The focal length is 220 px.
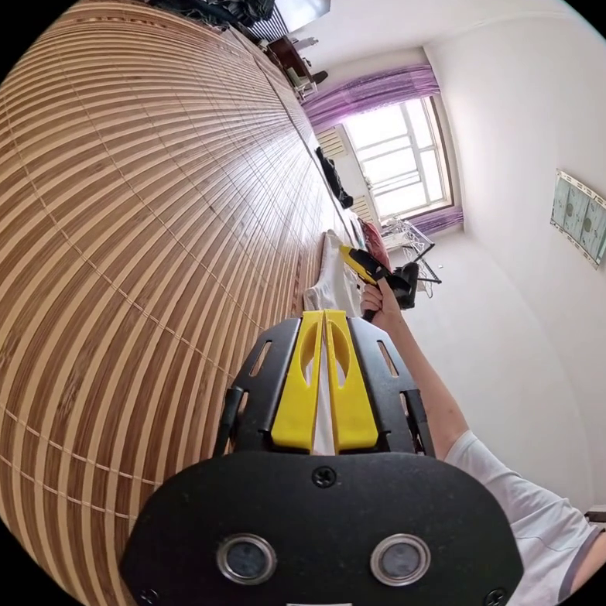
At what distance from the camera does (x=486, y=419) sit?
194.6 cm

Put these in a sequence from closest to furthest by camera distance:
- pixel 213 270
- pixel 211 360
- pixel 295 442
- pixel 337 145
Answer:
pixel 295 442
pixel 211 360
pixel 213 270
pixel 337 145

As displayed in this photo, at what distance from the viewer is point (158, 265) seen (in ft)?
0.425

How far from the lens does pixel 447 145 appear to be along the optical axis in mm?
2905

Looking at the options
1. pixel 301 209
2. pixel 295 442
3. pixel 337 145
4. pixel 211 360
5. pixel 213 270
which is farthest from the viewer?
pixel 337 145

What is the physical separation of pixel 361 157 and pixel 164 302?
4291 mm

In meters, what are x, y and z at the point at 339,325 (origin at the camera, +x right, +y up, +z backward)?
(0.018, -0.011, -0.109)

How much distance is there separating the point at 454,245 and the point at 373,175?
2.169m

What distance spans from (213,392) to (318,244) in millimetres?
432

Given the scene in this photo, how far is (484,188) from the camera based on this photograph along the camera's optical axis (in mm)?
2603

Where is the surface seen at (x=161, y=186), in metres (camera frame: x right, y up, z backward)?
(-0.114, 0.092, -0.141)

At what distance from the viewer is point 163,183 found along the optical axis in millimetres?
144

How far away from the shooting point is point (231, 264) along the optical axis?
0.669 ft

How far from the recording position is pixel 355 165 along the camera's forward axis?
3.394 meters

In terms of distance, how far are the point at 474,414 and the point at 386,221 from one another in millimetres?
3717

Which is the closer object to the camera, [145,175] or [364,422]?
[364,422]

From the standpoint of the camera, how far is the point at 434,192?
3685mm

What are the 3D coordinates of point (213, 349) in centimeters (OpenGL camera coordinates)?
(-6.7, -3.4, -15.6)

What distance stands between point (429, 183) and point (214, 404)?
497.3 cm

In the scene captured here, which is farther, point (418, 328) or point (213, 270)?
point (418, 328)

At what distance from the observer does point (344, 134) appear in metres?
3.064

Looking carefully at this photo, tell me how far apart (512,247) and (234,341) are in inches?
159.43

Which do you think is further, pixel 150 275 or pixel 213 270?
pixel 213 270
